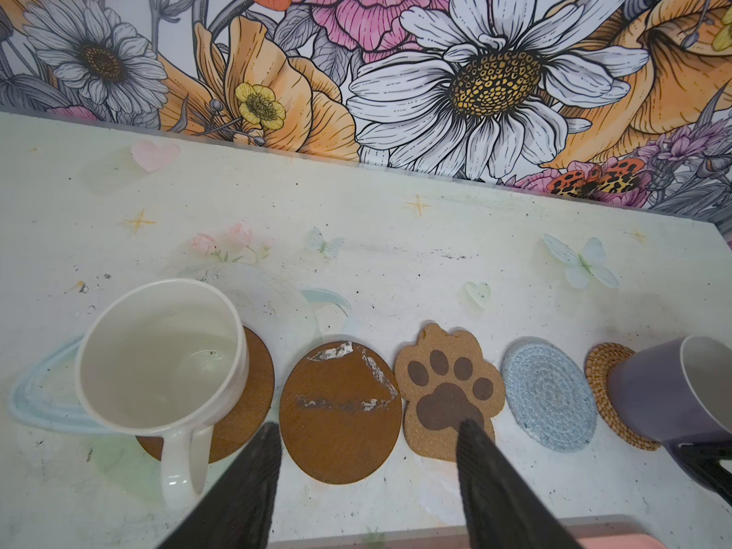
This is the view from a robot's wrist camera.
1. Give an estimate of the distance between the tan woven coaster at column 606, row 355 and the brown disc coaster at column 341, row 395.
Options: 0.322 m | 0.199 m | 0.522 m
0.322 m
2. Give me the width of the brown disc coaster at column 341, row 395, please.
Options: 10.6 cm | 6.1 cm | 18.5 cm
10.6 cm
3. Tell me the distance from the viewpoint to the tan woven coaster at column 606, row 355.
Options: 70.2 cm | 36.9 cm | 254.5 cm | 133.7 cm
36.9 cm
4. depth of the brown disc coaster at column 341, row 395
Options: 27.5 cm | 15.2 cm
27.5 cm
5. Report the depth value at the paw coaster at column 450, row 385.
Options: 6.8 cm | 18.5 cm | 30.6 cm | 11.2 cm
30.6 cm
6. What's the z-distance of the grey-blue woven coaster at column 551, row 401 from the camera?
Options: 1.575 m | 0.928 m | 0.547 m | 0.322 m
0.322 m
